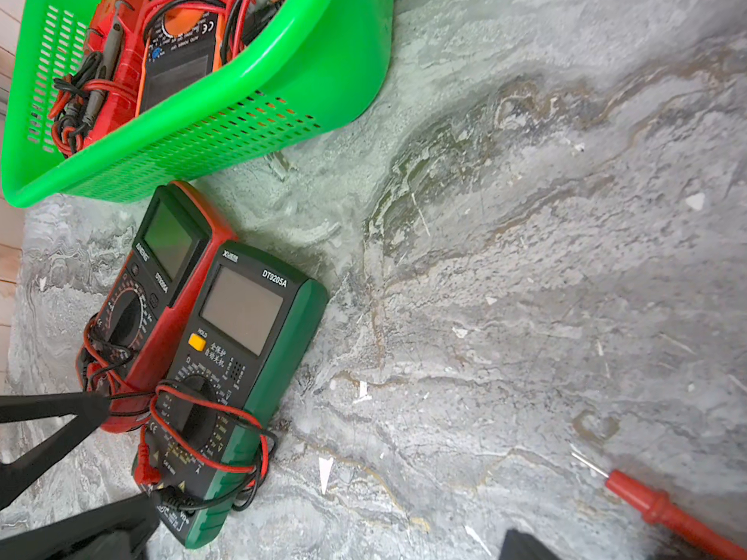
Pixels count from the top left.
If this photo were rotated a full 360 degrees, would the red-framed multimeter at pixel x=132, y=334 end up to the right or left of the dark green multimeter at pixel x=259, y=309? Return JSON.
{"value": "left"}
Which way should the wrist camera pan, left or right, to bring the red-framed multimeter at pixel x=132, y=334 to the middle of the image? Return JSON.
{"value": "left"}
